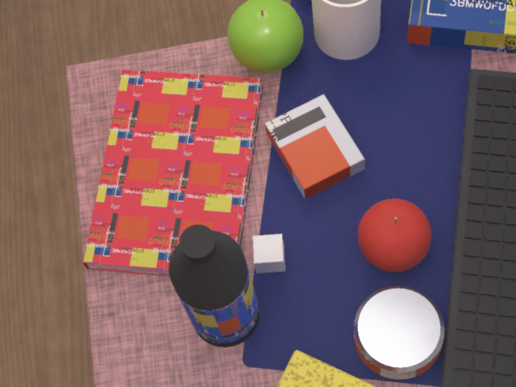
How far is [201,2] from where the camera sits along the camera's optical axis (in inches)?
91.33

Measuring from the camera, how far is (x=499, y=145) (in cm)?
106.3

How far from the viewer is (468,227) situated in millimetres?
1030

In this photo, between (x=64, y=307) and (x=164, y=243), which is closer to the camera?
(x=164, y=243)

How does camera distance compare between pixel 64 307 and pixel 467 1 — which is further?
pixel 64 307

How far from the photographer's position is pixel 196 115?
3.637 feet

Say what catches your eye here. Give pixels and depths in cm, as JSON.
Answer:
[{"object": "box", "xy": [314, 146], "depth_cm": 107.2}, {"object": "cube", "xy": [268, 253], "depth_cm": 102.4}]

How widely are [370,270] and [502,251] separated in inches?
5.16

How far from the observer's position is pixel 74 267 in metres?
2.083

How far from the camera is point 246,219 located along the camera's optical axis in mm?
1074

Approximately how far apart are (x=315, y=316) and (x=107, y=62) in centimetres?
38.1

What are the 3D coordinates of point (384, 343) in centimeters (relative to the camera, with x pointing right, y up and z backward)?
(11.8, -14.0, -97.1)

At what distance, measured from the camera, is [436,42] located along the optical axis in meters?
1.131

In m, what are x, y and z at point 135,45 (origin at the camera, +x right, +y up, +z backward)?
(-0.272, 0.327, -2.288)

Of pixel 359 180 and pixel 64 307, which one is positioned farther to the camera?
pixel 64 307

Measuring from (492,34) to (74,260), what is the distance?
1.207m

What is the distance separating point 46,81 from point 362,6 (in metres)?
1.345

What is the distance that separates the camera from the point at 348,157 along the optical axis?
106.3 centimetres
